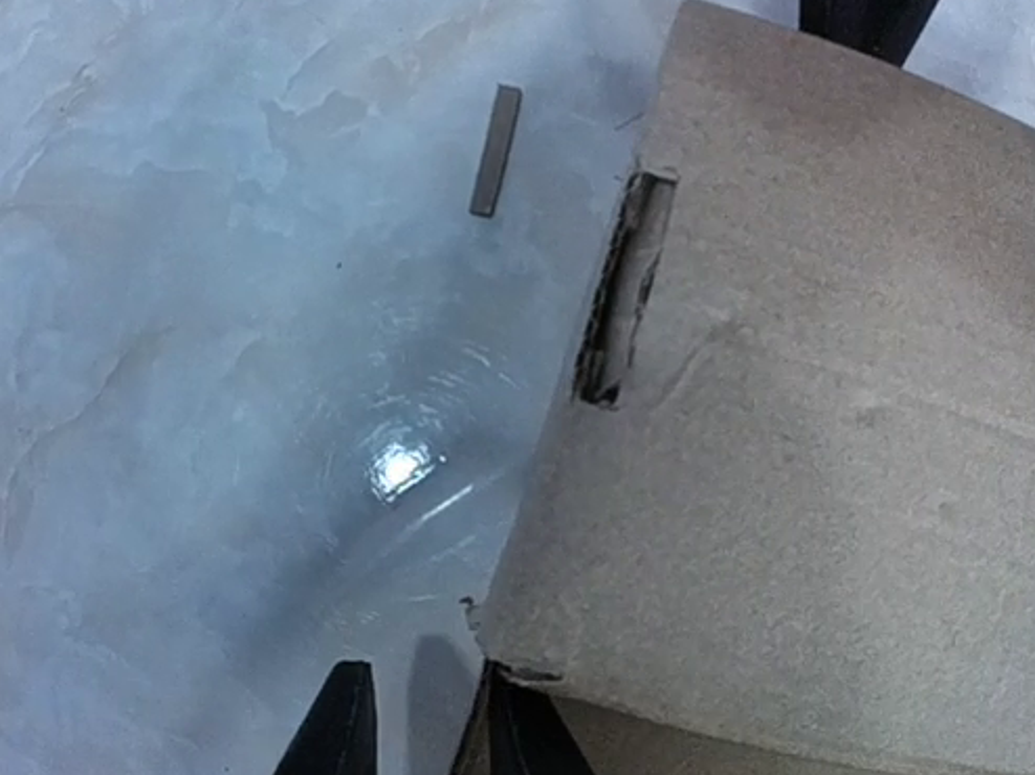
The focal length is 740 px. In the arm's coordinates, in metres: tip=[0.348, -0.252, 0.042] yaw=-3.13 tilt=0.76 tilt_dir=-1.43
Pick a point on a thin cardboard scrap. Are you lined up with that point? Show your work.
Thin cardboard scrap: at (807, 545)
Spot straight below the gripper: (452, 655)
Error right in the picture ≈ 0.044 m
Error up in the picture ≈ 0.017 m
Picture right, in the arm's axes = (cos(yaw), sin(yaw)) = (cos(-3.13), sin(-3.13)) = (-1.000, -0.012)
Picture up, in the arm's axes = (-sin(yaw), cos(yaw)) = (0.012, -1.000)
Move = error right × picture right + error up × picture up = 0.044 × (-1.000, -0.012) + 0.017 × (0.012, -1.000) = (-0.044, -0.018) m
Goal = tip + move = (0.348, -0.252) + (-0.044, -0.018) = (0.304, -0.270) m
Distance to move = √((-0.044)² + (-0.018)²) = 0.048 m
Lined up (within 0.02 m)? 0.048 ≥ 0.02, so no
